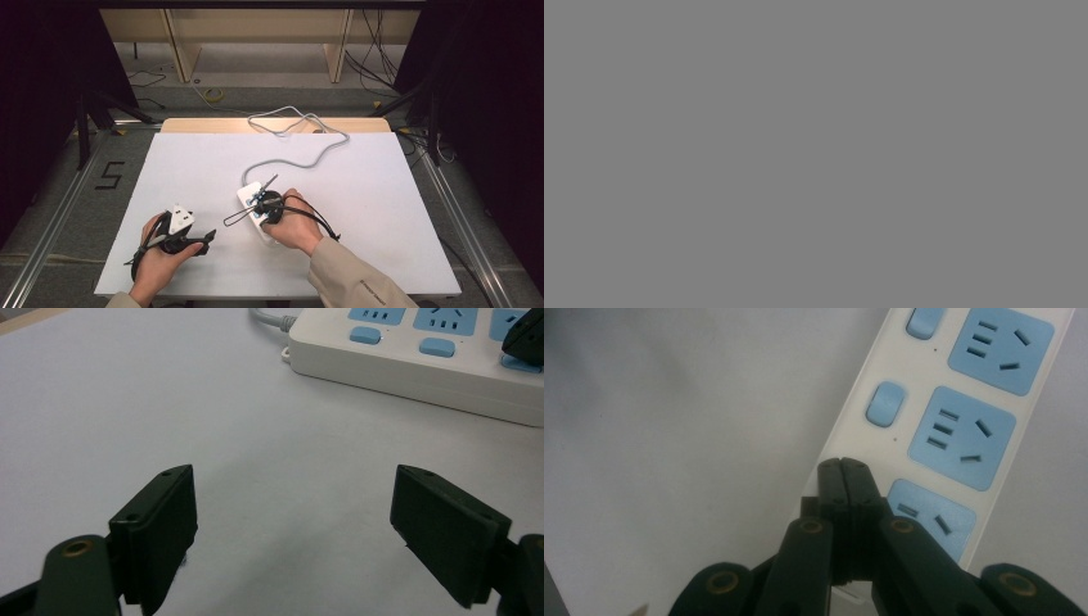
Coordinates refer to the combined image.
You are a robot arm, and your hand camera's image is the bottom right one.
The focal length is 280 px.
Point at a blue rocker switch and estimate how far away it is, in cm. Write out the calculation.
Pixel: (884, 405)
Opposite edges: (876, 423), (894, 384)
Apparent span = √((894 - 876)² + (423 - 384)²) = 43 px
Actual span ≈ 1.8 cm
Distance = focal length · actual span / apparent span = 280 · 1.8 / 43 = 11.7 cm
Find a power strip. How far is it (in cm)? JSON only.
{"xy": [852, 446], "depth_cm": 11.4}
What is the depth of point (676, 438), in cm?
14.9
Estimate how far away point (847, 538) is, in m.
0.077
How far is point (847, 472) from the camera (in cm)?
8.6
